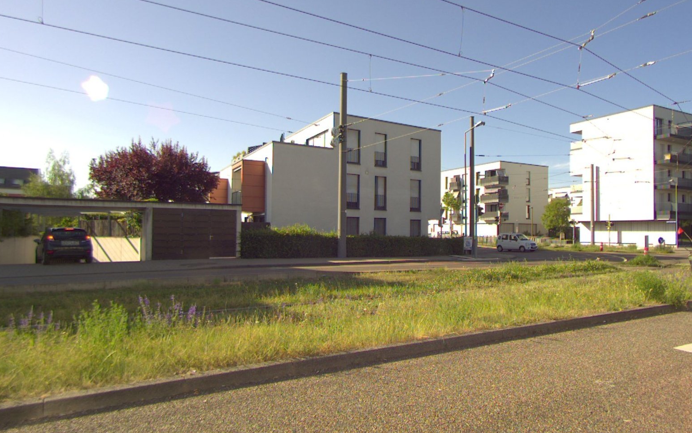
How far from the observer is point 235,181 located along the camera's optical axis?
29.8 metres

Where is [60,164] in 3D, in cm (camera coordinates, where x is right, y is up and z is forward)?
(-3348, 592, 5215)

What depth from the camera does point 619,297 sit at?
8044 millimetres

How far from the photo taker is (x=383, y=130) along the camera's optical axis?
31.4 metres

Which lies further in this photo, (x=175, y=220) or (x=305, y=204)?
(x=305, y=204)

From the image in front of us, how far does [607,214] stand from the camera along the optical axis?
5692 cm

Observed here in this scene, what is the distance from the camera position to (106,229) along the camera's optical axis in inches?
1081

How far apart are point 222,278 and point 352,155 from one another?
18788 mm

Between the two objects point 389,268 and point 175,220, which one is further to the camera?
point 175,220

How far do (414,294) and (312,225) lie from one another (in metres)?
18.9

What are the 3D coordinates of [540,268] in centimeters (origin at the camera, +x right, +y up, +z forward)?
(642, -166, 1454)

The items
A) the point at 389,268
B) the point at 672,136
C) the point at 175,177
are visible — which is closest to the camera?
the point at 389,268

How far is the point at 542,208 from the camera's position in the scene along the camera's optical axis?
2624 inches

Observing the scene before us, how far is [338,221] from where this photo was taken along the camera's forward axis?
80.4ft

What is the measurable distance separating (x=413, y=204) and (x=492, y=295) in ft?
79.6

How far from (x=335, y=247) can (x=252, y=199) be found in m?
6.44

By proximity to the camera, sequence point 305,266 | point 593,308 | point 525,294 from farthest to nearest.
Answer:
1. point 305,266
2. point 525,294
3. point 593,308

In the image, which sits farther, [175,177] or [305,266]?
[175,177]

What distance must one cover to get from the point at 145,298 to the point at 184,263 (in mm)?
9516

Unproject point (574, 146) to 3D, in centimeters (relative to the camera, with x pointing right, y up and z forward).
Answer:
(3182, 940, 6127)

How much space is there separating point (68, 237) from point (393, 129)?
2143cm

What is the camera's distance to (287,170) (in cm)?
2741

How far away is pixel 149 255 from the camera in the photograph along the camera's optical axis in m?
20.2
